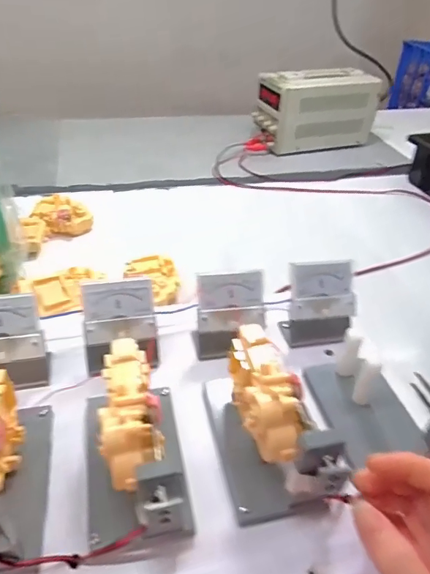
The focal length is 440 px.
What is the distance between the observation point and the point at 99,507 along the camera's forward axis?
0.296 meters

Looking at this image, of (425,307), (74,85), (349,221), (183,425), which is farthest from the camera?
(74,85)

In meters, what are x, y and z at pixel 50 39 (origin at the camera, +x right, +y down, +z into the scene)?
(-0.534, -0.799, 1.416)

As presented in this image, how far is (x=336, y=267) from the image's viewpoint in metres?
0.429

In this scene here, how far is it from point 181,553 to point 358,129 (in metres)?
1.013

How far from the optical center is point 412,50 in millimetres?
1807

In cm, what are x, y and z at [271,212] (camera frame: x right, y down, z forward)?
(10.5, -13.7, 80.7)

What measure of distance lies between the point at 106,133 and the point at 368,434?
936 mm

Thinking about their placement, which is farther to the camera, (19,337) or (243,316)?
(243,316)

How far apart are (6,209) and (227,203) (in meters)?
0.412

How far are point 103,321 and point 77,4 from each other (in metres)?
1.411

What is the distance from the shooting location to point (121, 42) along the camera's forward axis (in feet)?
4.836

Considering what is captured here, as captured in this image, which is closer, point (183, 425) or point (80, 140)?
point (183, 425)

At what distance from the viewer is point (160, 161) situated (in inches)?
38.56

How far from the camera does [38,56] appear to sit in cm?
142.7

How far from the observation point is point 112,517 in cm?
29.1

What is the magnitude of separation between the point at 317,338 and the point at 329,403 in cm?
8.2

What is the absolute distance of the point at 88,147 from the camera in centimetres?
97.7

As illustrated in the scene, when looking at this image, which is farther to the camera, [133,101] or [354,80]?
[133,101]

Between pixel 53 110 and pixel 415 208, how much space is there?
4.185 ft

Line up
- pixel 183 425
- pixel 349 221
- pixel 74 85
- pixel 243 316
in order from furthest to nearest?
pixel 74 85 > pixel 349 221 > pixel 243 316 > pixel 183 425

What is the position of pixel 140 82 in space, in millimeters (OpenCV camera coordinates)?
(-265, -729, 1562)

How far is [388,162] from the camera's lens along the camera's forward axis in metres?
1.081
